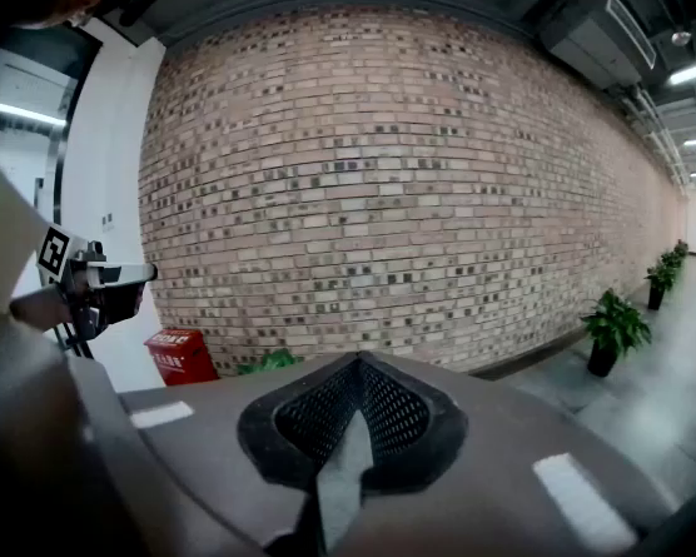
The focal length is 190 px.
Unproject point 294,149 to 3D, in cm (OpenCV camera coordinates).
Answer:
(-26.2, -60.4, 77.0)

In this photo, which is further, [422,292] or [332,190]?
[422,292]

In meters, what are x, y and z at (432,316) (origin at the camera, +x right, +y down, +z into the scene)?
(0.454, 0.210, 0.967)

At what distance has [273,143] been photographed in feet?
2.499

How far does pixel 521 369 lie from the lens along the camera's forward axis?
1063 mm

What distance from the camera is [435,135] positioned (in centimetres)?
73.0

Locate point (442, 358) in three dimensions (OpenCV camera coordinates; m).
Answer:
(0.567, 0.501, 1.046)

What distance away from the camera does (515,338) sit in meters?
1.022

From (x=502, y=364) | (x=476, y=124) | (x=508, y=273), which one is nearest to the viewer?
(x=476, y=124)

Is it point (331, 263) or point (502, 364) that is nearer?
point (331, 263)

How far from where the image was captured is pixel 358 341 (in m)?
1.006

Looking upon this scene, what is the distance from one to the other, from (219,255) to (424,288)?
3.564ft

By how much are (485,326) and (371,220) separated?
36.75 inches

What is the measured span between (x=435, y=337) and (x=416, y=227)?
0.628 metres

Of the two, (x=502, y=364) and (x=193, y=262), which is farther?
(x=502, y=364)

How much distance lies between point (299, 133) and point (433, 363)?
1.465 m

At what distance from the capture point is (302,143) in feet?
2.500

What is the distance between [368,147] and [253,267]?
81.4 centimetres

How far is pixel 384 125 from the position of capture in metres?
0.729

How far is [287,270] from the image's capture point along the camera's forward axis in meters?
0.917

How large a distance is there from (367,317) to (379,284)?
0.604 feet

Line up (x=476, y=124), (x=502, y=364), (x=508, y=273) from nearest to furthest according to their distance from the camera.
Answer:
(x=476, y=124) < (x=508, y=273) < (x=502, y=364)

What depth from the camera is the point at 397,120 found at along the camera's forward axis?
0.719 metres
